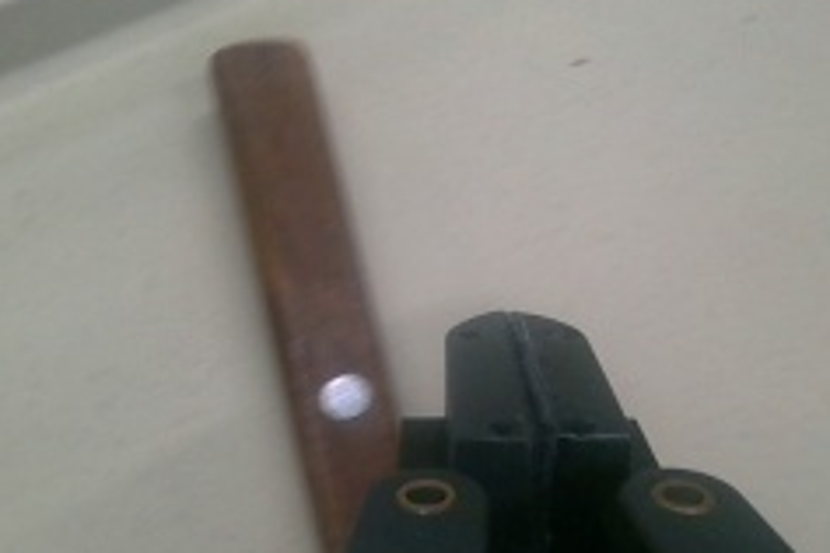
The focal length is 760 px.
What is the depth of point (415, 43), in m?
0.146
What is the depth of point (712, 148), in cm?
15.2
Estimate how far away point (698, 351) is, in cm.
13.4
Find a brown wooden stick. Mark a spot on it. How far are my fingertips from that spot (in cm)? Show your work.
Where the fingertips would meet: pixel (498, 381), depth ≈ 11.2 cm
Brown wooden stick: pixel (299, 264), depth ≈ 11.8 cm
Ahead = object depth − fingertip depth = 11.8 − 11.2 = 0.6 cm
Right of the fingertips ≈ -3.0 cm
Down from the fingertips ≈ -1.8 cm
Straight-line distance = √(ahead² + right² + down²) = √(0.6² + (-3.0)² + (-1.8)²) = 3.5 cm
